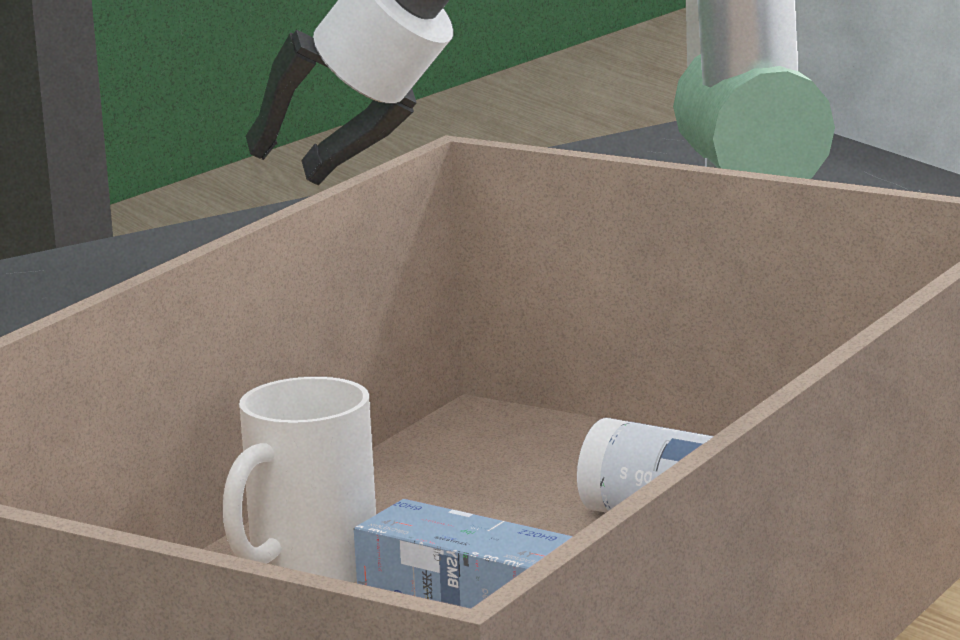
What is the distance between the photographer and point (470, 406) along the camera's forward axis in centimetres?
178.2

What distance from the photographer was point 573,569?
3.739 ft

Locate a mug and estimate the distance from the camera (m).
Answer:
(302,475), 1.504 m

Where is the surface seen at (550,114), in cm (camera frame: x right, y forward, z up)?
(14.9, 595.4, 43.3)

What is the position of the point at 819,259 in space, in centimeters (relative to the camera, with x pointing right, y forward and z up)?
(19.7, 163.5, 3.5)

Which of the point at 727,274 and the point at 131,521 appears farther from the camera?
the point at 727,274

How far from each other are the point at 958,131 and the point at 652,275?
0.608 m

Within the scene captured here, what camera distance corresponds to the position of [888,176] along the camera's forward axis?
7.355 feet

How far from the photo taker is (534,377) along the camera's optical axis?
1.770 meters

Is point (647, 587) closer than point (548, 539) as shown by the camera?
Yes

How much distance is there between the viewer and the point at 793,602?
4.361 feet

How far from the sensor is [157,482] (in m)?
1.542

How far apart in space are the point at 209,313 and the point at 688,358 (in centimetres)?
31.1

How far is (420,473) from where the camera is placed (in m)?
1.679

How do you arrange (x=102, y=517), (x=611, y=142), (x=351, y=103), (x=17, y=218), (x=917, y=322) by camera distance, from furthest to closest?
(x=351, y=103)
(x=17, y=218)
(x=611, y=142)
(x=102, y=517)
(x=917, y=322)

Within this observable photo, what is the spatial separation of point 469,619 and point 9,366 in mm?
420

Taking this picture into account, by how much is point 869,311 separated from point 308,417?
13.03 inches

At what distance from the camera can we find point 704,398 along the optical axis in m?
1.707
